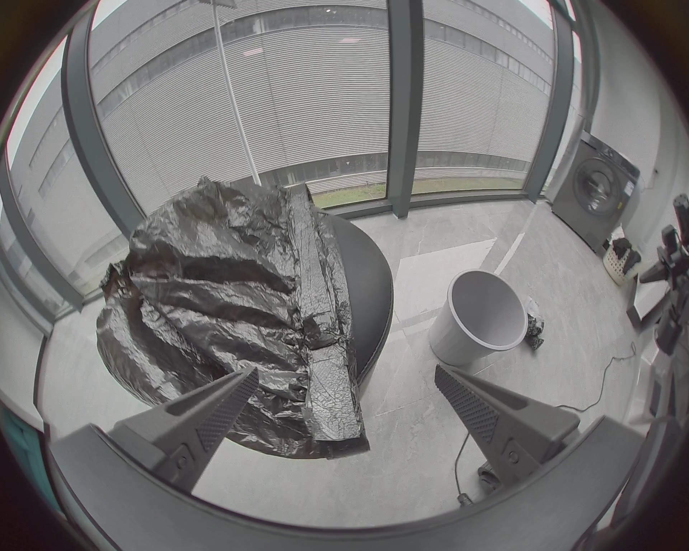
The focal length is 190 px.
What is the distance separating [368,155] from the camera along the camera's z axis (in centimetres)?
86.3

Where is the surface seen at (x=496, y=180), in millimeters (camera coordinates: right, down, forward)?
(1203, -761, 1117)

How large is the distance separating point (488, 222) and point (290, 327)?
1.33 metres

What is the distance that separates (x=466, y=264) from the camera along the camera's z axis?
0.77m

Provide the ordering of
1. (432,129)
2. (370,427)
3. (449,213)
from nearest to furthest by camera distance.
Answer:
(370,427)
(432,129)
(449,213)

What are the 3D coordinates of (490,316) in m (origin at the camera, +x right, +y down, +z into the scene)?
(0.445, 0.124, 0.471)

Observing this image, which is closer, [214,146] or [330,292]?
[330,292]

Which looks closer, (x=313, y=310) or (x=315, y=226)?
(x=313, y=310)

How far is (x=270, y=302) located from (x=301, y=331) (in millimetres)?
40

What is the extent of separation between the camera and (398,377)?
0.51m

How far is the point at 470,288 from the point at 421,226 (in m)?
0.58

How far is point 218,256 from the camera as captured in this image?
5.39 inches

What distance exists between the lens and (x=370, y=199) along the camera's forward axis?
1.07 meters

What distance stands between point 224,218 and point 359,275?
0.15 m

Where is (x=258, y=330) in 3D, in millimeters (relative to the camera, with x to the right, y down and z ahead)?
(-72, 45, 143)

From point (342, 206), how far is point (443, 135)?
725 mm

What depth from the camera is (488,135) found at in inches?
32.12

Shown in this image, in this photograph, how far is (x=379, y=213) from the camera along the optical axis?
3.495ft

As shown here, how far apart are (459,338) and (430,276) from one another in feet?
1.32

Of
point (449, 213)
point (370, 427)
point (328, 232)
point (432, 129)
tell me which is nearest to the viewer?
point (328, 232)

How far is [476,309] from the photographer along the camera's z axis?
0.51m

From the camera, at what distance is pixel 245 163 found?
733 mm

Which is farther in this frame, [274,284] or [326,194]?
[326,194]
